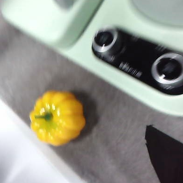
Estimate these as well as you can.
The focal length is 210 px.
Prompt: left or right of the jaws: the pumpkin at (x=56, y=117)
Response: Left, judging by the image.

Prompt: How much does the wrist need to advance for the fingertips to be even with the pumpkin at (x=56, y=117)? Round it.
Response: Estimated 0.15 m.

